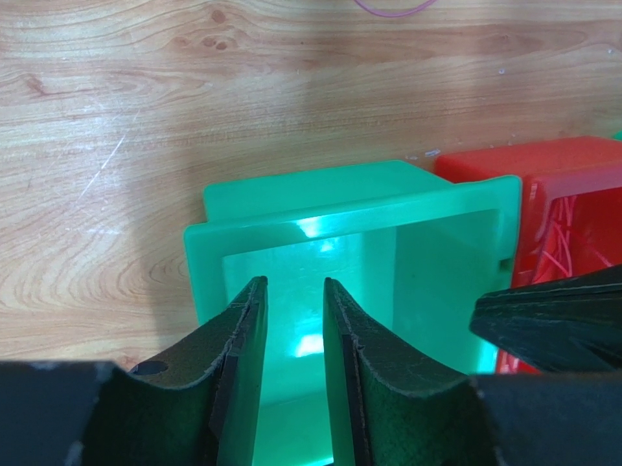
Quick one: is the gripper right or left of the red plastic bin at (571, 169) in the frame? left
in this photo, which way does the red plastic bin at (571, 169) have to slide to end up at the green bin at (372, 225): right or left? left
